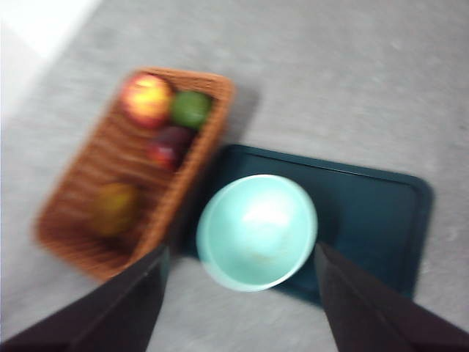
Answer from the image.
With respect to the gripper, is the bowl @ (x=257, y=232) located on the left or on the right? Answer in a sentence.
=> Relative to the gripper, the bowl @ (x=257, y=232) is on the right.
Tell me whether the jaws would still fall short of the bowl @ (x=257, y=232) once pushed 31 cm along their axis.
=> No.
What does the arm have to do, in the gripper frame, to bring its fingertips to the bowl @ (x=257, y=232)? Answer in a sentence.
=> In the gripper's frame, the offset from the fingertips to the bowl @ (x=257, y=232) is 2.0 cm to the right, 13.6 cm down and 24.1 cm forward.
